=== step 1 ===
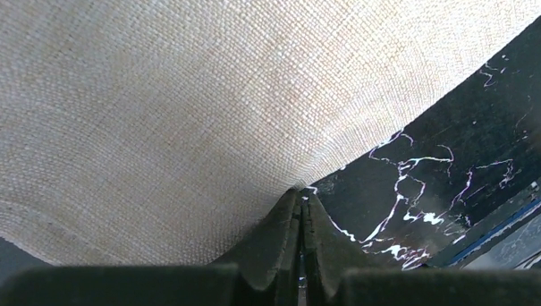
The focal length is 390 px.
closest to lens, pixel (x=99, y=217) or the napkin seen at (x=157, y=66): the napkin seen at (x=157, y=66)
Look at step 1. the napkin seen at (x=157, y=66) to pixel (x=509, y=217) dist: 14 inches
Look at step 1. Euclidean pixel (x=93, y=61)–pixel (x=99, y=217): 2 inches
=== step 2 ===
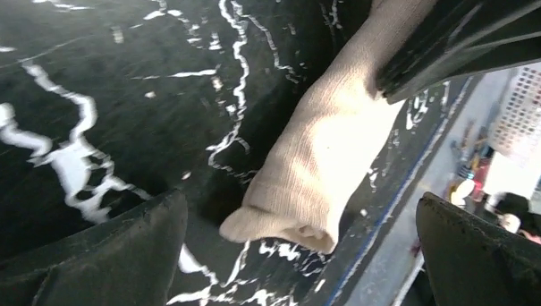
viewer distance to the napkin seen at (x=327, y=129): 7 inches
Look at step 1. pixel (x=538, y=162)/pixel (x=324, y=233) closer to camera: pixel (x=324, y=233)
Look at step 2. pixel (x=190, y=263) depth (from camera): 7 inches
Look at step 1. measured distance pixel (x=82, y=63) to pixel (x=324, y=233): 3 inches
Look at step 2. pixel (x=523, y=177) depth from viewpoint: 88 inches
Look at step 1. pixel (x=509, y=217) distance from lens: 13 inches
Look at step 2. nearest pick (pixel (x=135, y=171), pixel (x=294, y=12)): pixel (x=135, y=171)
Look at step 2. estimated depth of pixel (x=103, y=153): 5 inches
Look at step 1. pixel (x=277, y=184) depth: 5 inches
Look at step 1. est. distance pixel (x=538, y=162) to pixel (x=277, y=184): 9 inches
